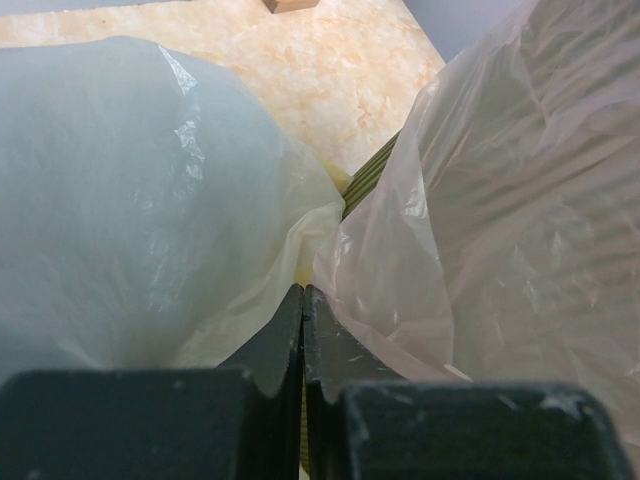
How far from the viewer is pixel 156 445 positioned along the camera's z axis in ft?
0.098

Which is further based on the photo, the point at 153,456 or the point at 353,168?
the point at 353,168

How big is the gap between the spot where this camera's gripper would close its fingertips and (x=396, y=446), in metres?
0.119

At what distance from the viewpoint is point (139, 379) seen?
0.034m

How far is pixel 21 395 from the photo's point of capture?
32 millimetres

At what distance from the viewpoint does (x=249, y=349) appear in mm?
90

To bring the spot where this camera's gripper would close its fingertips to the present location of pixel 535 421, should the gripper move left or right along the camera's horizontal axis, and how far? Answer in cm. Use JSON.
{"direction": "right", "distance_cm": 2.1}

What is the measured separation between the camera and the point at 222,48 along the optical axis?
1.337ft

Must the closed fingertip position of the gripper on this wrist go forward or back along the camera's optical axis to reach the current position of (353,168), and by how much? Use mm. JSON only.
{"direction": "forward", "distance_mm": 296}

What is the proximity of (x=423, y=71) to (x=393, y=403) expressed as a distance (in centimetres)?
62.4

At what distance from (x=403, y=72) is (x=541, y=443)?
58.9 centimetres

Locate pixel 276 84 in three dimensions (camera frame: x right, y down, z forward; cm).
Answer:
(-4.4, -15.5, 43.0)

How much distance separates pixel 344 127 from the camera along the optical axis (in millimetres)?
461

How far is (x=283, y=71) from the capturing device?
442mm

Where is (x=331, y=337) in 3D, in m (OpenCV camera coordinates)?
(0.002, 0.022, 0.098)

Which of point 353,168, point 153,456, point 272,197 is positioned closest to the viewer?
point 153,456

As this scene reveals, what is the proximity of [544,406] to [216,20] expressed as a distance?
1.517 feet

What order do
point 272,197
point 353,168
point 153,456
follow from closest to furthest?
point 153,456, point 272,197, point 353,168

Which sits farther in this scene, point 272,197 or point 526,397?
point 272,197

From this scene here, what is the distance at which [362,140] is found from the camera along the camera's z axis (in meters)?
0.468

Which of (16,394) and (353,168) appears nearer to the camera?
(16,394)

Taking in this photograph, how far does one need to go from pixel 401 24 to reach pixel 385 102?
17.0cm

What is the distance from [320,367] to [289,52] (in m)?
0.439

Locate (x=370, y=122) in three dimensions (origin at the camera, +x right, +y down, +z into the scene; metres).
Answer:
(0.056, -0.132, 0.489)

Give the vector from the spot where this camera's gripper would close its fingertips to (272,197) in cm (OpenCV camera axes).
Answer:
(-1.4, -3.6, 2.4)

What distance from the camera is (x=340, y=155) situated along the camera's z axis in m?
0.442
